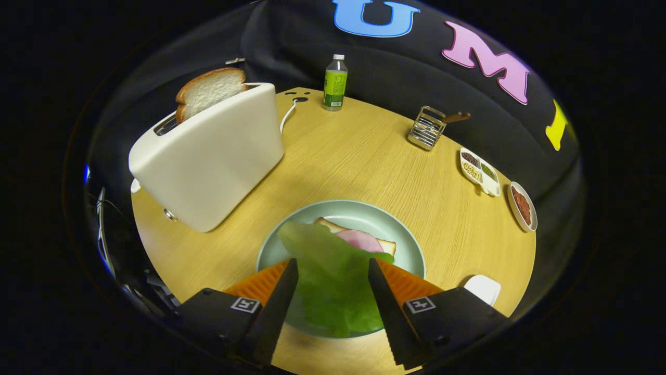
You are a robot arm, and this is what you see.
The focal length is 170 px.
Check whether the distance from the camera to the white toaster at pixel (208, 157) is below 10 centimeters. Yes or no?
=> No
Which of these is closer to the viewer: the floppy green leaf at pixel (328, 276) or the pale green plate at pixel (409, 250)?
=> The floppy green leaf
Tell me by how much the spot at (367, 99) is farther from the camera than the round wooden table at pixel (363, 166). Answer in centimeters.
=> 23.4 centimeters
